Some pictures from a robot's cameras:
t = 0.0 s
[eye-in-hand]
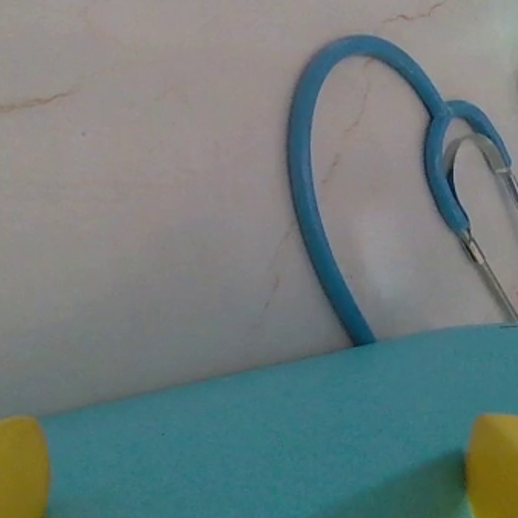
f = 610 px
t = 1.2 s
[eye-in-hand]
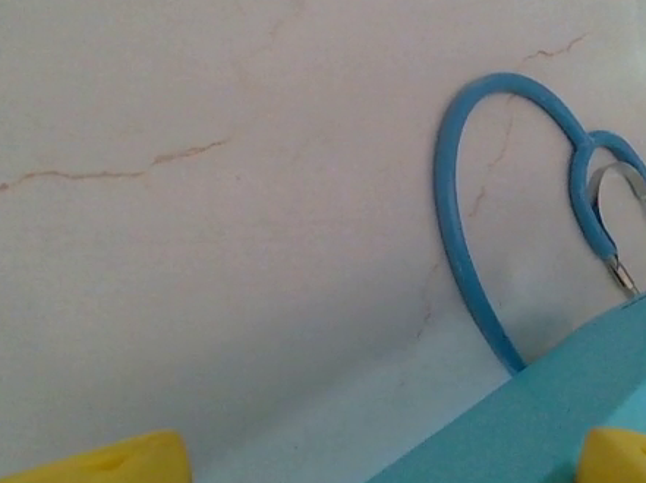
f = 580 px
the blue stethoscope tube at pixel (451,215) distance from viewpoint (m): 0.25
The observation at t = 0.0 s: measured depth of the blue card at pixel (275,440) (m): 0.11
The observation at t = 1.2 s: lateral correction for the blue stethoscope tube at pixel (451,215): right
